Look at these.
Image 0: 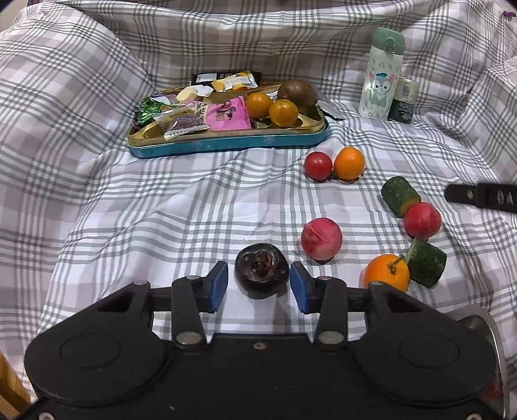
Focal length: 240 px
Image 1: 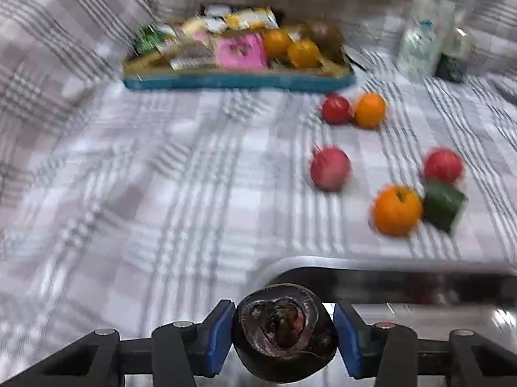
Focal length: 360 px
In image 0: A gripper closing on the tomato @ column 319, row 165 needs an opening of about 3.5cm.
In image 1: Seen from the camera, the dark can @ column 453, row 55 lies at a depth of 49.1cm.
